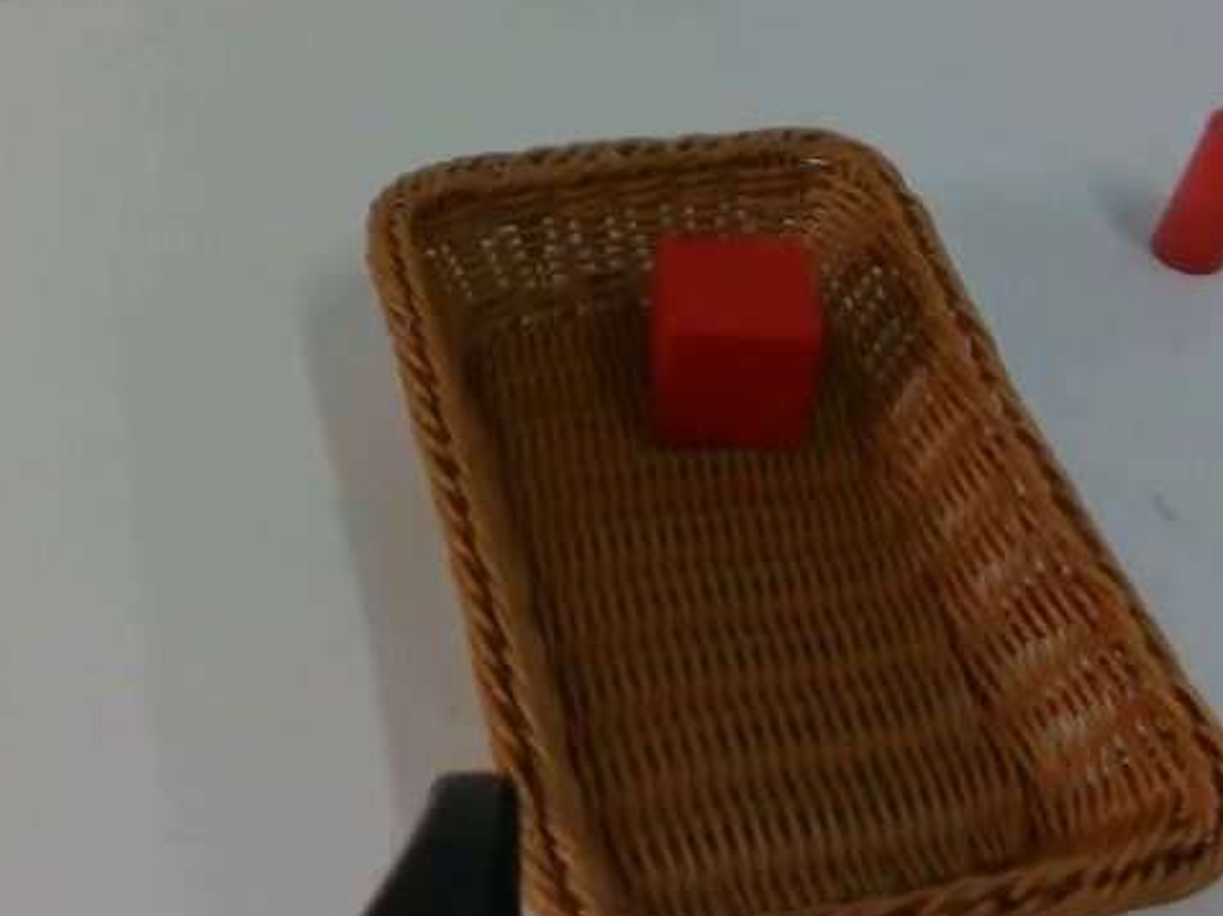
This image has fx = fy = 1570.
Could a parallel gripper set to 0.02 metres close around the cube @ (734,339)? No
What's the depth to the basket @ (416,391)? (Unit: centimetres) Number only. 47.1
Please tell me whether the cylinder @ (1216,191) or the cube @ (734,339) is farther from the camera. cylinder
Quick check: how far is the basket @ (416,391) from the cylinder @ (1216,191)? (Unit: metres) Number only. 0.320
